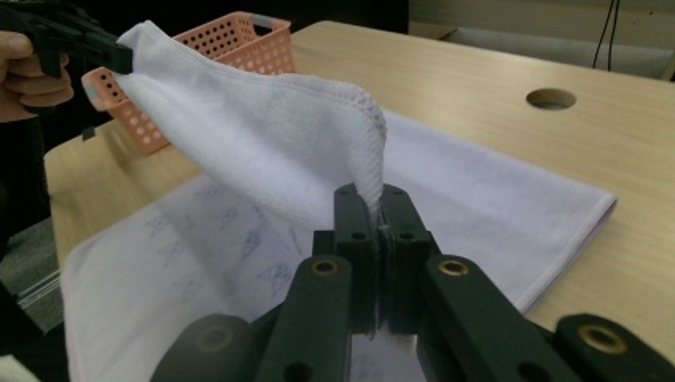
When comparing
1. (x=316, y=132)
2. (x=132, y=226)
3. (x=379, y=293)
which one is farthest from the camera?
(x=132, y=226)

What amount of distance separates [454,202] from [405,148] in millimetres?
95

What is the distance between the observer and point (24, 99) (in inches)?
13.39

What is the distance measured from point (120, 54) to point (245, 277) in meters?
0.214

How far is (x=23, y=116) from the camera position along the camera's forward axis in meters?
0.357

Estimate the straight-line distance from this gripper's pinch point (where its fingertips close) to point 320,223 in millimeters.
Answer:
20

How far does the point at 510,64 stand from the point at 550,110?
121 mm

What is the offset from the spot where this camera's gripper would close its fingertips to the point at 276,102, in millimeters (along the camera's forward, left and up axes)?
(42, 36, 48)

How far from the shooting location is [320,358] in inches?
1.88

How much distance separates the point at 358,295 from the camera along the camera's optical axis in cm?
8.0

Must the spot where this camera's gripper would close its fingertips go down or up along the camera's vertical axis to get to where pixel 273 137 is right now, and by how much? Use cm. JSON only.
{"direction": "up", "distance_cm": 3.3}

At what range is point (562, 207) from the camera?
0.278 m

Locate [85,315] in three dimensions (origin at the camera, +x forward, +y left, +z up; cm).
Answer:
(29.8, 21.9, -10.8)

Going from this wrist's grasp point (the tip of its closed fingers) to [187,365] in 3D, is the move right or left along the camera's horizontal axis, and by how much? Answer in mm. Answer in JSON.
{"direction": "left", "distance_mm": 30}

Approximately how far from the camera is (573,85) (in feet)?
1.299

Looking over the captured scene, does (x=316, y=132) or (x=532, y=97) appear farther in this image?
(x=532, y=97)

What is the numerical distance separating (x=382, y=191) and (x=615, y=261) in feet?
0.734

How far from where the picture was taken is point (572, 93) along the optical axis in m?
0.387

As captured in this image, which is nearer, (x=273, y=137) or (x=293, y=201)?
(x=293, y=201)

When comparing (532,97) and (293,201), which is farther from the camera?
(532,97)

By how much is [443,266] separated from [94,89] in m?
0.606

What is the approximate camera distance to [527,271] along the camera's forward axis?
245mm

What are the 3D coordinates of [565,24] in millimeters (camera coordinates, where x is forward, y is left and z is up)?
(1292, -867, 631)

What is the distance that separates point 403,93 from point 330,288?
0.436m

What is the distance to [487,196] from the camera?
303 mm

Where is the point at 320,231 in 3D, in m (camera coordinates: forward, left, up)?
(0.092, 0.004, -0.011)

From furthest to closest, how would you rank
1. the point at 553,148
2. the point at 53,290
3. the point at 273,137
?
the point at 53,290
the point at 553,148
the point at 273,137
